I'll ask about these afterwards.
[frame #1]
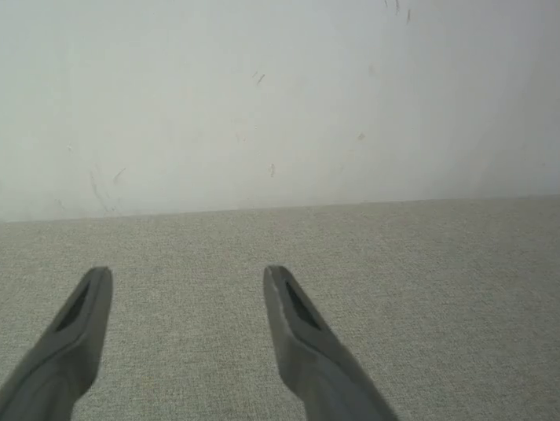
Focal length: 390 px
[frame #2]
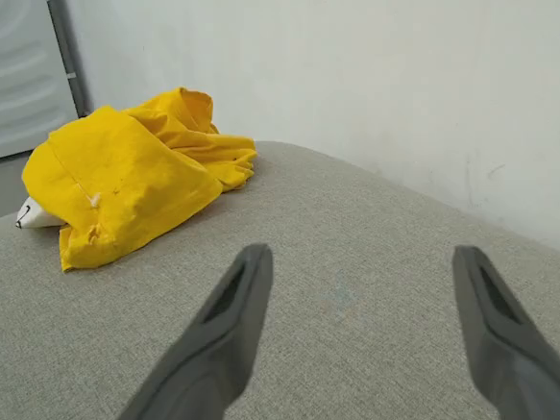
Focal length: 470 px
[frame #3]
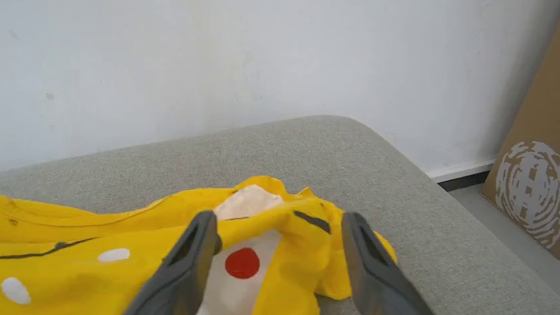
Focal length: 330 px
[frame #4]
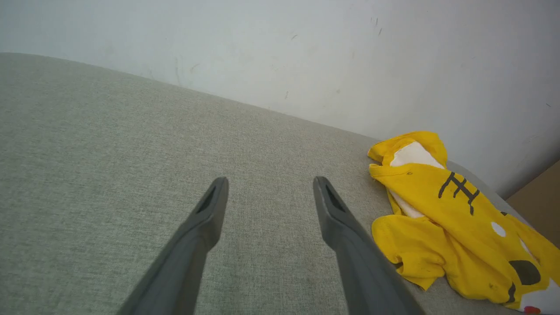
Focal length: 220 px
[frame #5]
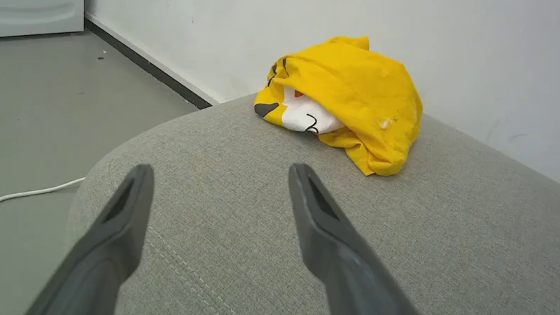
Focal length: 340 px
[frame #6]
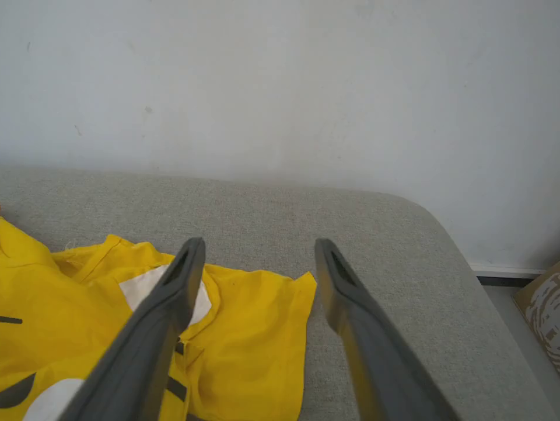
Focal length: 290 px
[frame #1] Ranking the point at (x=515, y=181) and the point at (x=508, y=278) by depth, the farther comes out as the point at (x=515, y=181).
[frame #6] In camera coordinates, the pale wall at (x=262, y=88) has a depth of 41 centimeters.
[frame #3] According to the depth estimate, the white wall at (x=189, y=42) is 50 centimeters from the camera.
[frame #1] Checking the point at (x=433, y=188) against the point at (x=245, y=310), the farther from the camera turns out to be the point at (x=433, y=188).
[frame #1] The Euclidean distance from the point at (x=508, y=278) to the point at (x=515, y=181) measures 39 centimeters.
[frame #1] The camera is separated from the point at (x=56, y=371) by 7 centimeters.
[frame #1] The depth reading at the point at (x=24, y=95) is 45 centimeters.
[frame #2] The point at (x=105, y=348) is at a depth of 31 centimeters.
